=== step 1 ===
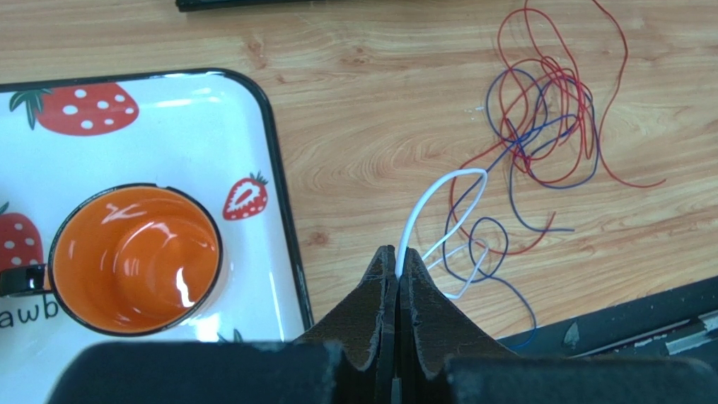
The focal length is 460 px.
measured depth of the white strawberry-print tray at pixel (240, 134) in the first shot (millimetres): 382
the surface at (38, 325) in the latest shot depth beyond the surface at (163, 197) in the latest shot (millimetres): 44
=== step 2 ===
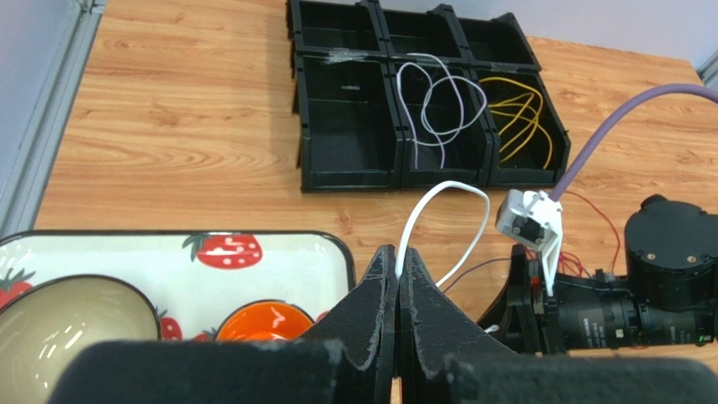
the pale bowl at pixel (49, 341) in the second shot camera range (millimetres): 397
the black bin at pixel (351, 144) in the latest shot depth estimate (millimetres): 629
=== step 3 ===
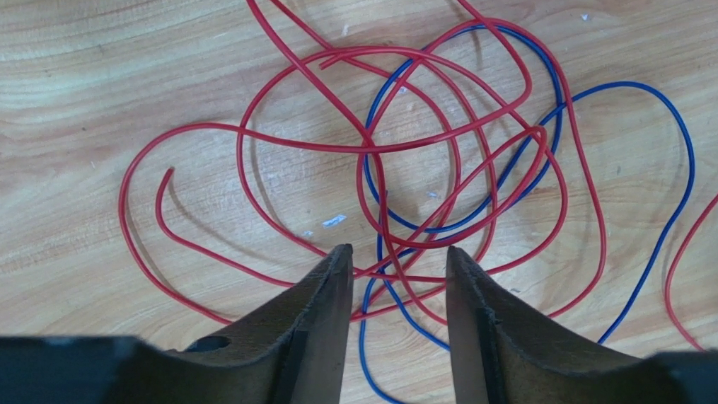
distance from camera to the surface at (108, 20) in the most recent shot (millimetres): 153
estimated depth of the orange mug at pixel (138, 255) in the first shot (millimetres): 339
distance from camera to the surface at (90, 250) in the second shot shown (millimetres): 487
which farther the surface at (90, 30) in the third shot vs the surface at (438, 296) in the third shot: surface at (438, 296) in the third shot
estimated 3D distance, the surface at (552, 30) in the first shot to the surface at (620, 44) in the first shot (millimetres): 87
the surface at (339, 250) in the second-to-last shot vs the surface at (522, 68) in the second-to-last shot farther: surface at (522, 68) in the second-to-last shot
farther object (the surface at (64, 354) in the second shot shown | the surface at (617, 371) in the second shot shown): surface at (64, 354) in the second shot shown
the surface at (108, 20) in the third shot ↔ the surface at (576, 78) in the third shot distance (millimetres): 159
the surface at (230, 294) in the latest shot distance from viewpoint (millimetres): 181
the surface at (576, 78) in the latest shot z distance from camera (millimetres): 160
